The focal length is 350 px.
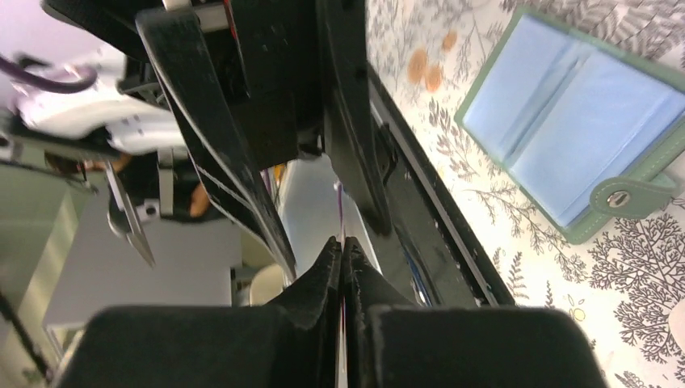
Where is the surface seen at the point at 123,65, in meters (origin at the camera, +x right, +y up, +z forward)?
(-0.185, 0.110, 0.288)

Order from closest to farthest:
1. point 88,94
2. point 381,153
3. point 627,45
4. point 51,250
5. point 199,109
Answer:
point 199,109 < point 627,45 < point 88,94 < point 381,153 < point 51,250

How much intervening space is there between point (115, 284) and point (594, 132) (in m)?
2.331

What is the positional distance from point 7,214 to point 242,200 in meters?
4.196

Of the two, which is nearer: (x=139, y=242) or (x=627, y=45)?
(x=627, y=45)

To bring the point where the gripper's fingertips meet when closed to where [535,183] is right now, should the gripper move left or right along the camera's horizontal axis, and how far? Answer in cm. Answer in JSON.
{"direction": "right", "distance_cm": 13.4}

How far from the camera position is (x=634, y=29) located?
7.86 inches

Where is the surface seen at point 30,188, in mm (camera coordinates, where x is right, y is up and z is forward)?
(-2951, 87, 3231)

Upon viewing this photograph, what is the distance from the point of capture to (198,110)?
0.144m

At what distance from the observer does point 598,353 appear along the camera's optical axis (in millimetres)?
209

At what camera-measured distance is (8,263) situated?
3.075 metres

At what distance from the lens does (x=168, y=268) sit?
2.074 meters

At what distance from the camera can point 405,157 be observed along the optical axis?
1.366 feet

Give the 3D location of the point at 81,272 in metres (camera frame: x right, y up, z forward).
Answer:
(-1.478, -0.414, 1.936)

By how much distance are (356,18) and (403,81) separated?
0.277 m

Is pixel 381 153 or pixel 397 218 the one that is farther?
pixel 381 153

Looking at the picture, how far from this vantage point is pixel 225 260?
7.337 ft

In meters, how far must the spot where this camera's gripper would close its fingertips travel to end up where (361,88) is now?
0.076

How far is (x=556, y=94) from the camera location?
0.773ft

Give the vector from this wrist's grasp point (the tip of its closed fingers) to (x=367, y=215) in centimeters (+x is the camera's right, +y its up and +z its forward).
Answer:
(1.2, 0.9, 3.0)

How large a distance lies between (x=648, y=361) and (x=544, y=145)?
137 millimetres

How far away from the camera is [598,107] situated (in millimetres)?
208

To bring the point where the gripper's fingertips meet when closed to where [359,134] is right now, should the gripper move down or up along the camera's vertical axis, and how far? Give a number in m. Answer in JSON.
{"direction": "up", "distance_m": 0.049}

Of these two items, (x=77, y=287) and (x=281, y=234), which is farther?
(x=77, y=287)

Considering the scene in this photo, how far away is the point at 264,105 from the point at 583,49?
0.204 metres

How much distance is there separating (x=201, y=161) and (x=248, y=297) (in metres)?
2.224

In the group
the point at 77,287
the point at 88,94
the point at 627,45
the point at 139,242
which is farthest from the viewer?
the point at 77,287
